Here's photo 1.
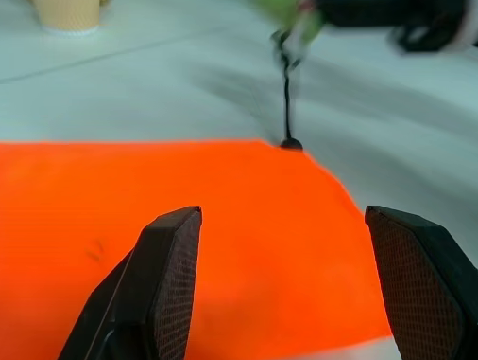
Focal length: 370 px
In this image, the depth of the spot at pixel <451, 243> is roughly 2.8in.
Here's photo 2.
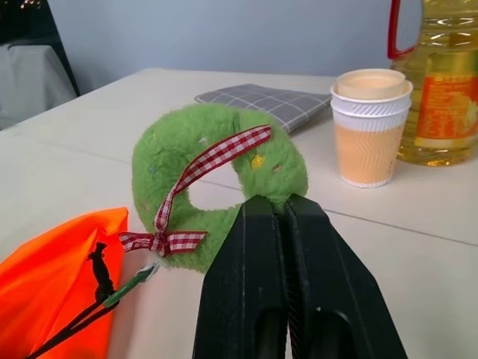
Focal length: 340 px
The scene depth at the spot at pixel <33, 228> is 14.6in.
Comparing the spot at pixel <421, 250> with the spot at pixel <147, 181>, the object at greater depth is the spot at pixel <421, 250>.
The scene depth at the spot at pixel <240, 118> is 4.3in.
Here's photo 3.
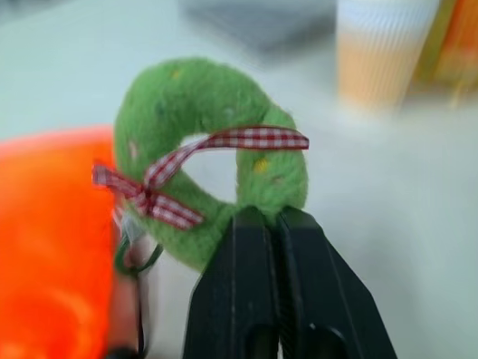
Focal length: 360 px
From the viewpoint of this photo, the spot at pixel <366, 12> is 10.0in away.
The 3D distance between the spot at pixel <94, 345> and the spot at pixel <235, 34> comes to 14.8in.
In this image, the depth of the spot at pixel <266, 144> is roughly 4.0in.
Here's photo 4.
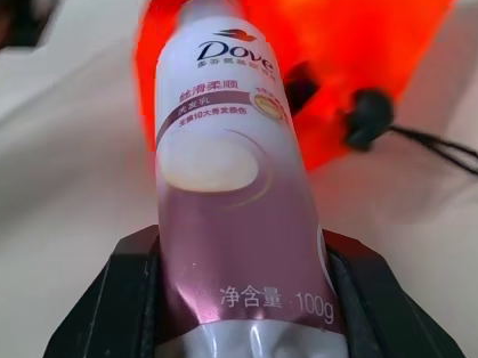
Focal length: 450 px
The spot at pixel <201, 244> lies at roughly 2.8in from the camera.
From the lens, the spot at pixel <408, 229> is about 6.6in away.
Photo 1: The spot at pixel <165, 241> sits 3.0in from the camera.
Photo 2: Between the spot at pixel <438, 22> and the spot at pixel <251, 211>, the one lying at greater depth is the spot at pixel <438, 22>.
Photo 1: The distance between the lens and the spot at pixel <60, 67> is 12.8in.
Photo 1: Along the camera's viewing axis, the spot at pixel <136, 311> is 2.4in out.
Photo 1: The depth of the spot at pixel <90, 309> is 2.6in.
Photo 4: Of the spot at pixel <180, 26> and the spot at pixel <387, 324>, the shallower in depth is the spot at pixel <387, 324>.
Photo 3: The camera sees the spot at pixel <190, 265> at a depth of 4.0in.
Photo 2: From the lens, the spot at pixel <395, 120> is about 12.2in away.
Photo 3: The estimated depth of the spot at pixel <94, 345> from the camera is 6.5in.
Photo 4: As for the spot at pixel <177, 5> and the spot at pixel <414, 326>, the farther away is the spot at pixel <177, 5>.
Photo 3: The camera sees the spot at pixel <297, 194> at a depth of 3.9in.
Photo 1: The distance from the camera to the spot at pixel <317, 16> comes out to 9.5in.
